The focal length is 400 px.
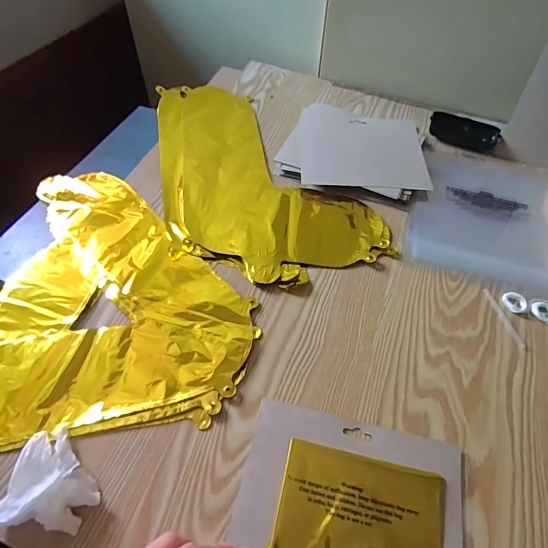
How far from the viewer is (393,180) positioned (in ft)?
1.972

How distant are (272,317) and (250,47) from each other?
91.1cm

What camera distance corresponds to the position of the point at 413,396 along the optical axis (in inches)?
16.24

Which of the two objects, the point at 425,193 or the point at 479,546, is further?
the point at 425,193

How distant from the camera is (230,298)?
1.540 feet

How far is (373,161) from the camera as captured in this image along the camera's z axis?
62.2cm

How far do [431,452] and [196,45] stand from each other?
1.081 metres

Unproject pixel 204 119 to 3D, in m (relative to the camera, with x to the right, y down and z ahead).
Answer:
(-0.119, -0.262, 0.675)

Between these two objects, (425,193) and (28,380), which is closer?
(28,380)

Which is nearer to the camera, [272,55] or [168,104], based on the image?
[168,104]

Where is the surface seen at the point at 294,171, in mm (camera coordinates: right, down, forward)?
(31, -157, 608)

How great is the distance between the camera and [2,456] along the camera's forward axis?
1.194 feet

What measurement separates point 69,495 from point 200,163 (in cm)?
45.6

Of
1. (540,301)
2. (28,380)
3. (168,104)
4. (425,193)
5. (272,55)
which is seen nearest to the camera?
(28,380)

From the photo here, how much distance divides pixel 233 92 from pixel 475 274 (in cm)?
54.1

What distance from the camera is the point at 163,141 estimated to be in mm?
633

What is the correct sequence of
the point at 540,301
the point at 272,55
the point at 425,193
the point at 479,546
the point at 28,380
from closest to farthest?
the point at 479,546, the point at 28,380, the point at 540,301, the point at 425,193, the point at 272,55

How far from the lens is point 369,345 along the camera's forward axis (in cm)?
44.5

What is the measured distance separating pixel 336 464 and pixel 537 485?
0.187 meters

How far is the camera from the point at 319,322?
459 mm

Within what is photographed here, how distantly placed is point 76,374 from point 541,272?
1.883 ft

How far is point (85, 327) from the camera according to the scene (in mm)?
444

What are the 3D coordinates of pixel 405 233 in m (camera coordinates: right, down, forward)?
(0.182, -0.056, 0.547)
